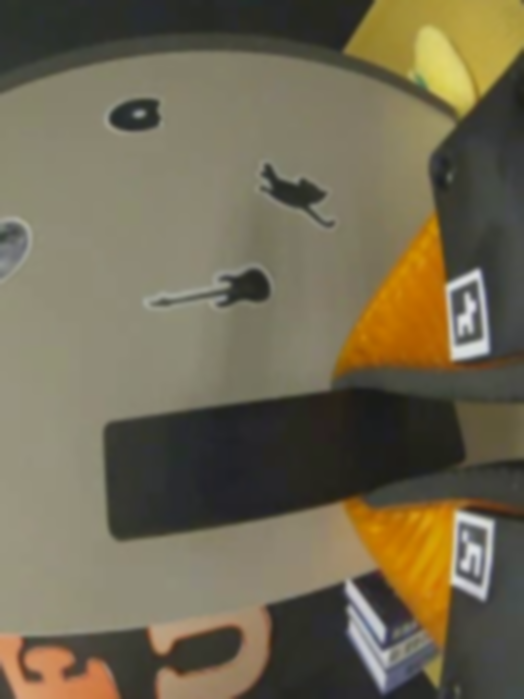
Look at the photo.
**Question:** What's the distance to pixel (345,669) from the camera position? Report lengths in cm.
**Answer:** 89.1cm

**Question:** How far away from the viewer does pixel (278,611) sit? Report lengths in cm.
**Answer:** 84.8cm

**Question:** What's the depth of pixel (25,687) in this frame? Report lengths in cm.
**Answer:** 76.6cm

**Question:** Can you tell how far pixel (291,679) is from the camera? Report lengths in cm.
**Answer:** 86.2cm

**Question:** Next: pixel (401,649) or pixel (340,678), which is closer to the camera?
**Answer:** pixel (401,649)

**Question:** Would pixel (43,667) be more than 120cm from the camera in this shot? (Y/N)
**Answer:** N

